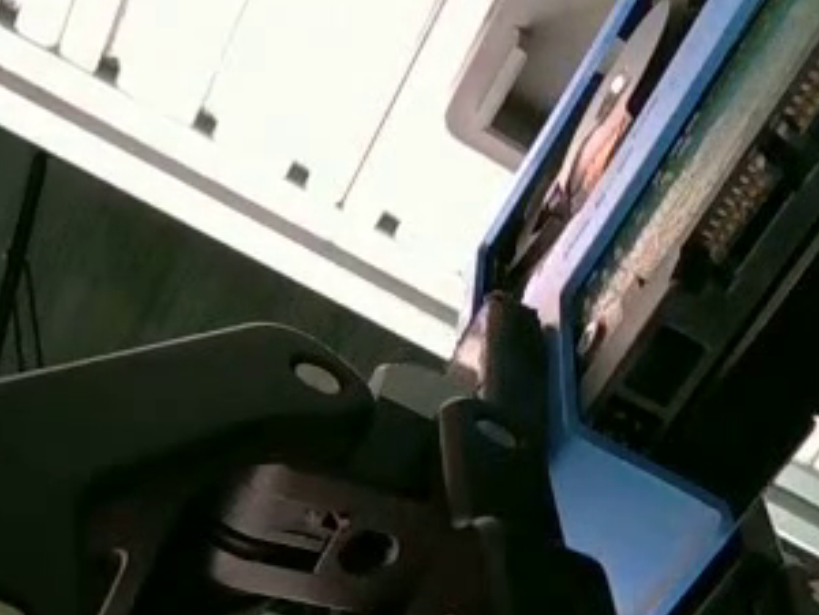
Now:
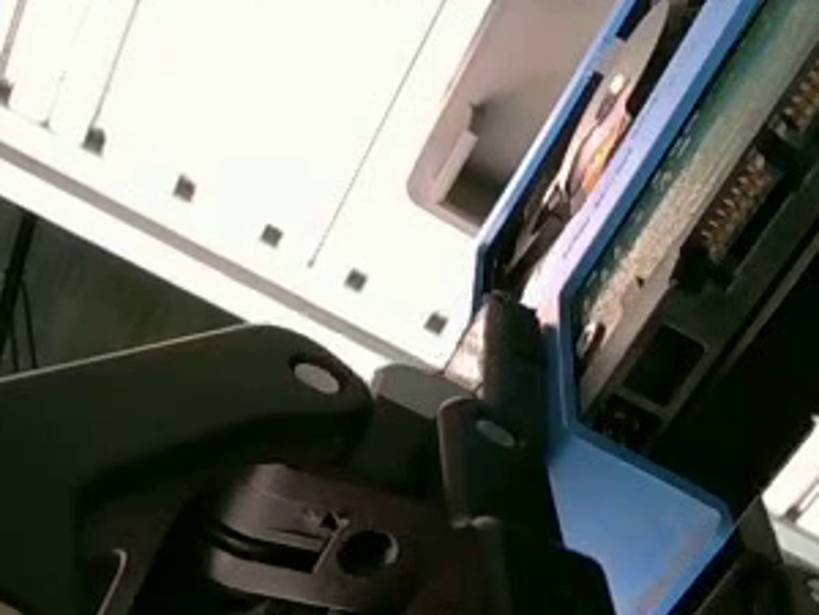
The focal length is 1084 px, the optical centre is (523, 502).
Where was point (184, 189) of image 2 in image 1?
[204, 124]
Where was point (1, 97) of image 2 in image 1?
[7, 19]
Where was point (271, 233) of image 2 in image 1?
[298, 172]
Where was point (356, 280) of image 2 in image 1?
[388, 223]
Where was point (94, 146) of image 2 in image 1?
[107, 74]
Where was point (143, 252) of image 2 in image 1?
[160, 192]
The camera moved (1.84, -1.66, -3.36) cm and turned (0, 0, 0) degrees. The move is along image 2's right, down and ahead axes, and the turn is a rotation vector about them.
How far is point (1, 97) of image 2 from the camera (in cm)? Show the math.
Match in image 1: (7, 19)
Lens distortion: small
Without the rotation = (7, 19) rotated by (0, 0, 0) degrees = (7, 19)
Shift in y = 19 - 97 = -78 px
Pixels from centre = 19 - 502 = -483 px
Depth = (focal length × move down - pixels from centre × move ahead) / shift = (1084 × (-1.66) - (-483) × (-3.36)) / (-78) = (-1799.44 - 1622.88) / (-78) = -3422.32 / (-78) = 43.9 cm
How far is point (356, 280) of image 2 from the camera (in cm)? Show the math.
Match in image 1: (388, 223)
Lens distortion: small
Without the rotation = (388, 223) rotated by (0, 0, 0) degrees = (388, 223)
Shift in y = 223 - 280 = -57 px
Pixels from centre = 223 - 502 = -279 px
Depth = (focal length × move down - pixels from centre × move ahead) / shift = (1084 × (-1.66) - (-279) × (-3.36)) / (-57) = (-1799.44 - 937.44) / (-57) = -2736.88 / (-57) = 48.0 cm
